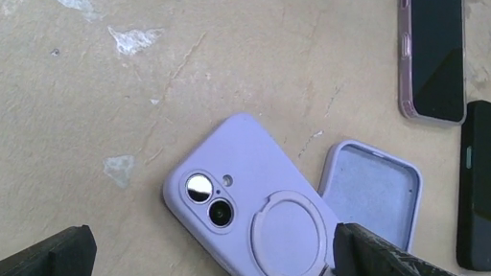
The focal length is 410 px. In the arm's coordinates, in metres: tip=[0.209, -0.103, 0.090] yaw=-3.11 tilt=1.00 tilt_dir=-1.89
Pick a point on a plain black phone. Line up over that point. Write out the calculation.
Plain black phone: pixel (488, 172)
Spot straight below the gripper: (145, 221)
Offset right in the image: about 0.306 m
Offset up in the image: about 0.037 m
Image right, in the arm's axes = (cos(yaw), sin(yaw)) = (cos(-3.11), sin(-3.11)) = (-1.000, -0.032)
Image up, in the arm's axes = (-sin(yaw), cos(yaw)) = (0.032, -1.000)
Move = offset right * image right + offset up * image up = 0.306 * (-1.000, -0.032) + 0.037 * (0.032, -1.000) = (-0.305, -0.047) m
Target = tip + move = (0.209, -0.103) + (-0.305, -0.047) = (-0.096, -0.150) m
Distance to move = sqrt((-0.305)^2 + (-0.047)^2) = 0.309 m
Lined up before the move (within 0.02 m)? 0.309 >= 0.02, so no
